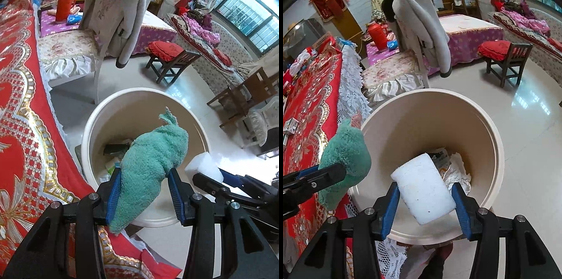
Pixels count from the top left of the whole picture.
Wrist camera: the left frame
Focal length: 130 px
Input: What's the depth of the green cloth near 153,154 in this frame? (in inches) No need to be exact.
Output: Looks like 4 inches.
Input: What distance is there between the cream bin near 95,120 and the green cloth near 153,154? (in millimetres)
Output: I get 136 millimetres.
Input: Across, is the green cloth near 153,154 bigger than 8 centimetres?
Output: no
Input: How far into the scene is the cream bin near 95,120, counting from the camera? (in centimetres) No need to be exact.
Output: Approximately 20 centimetres.
